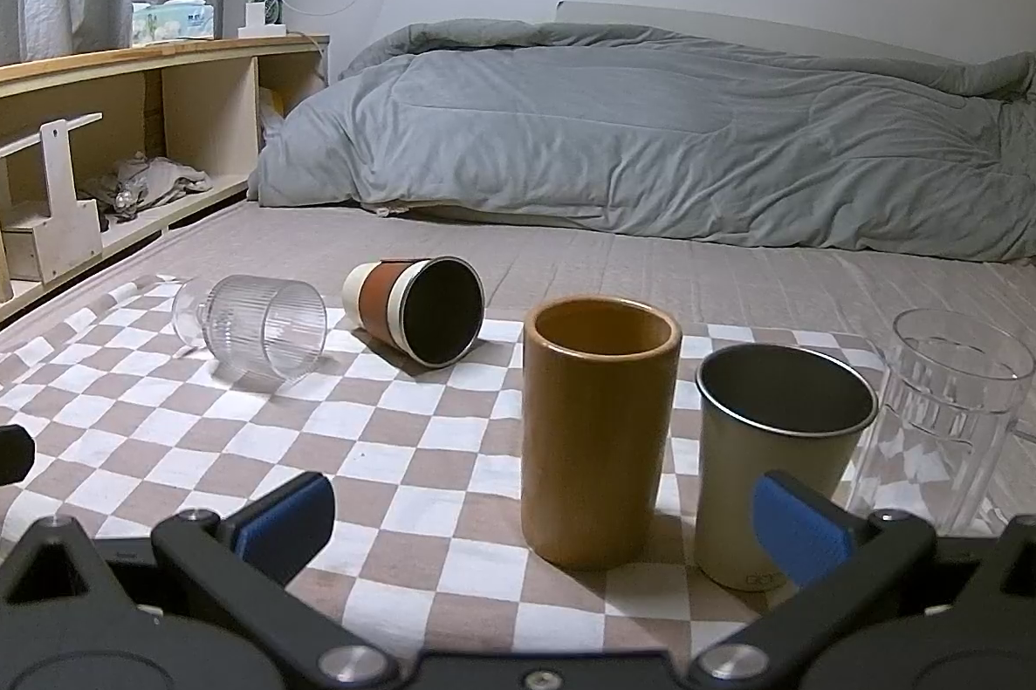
the wooden cup at (600, 358) width (real) (mm) = 64
real length of the wooden cup at (600, 358) (mm) = 134
the checkered cloth at (140, 425) depth (from camera) (mm) = 384
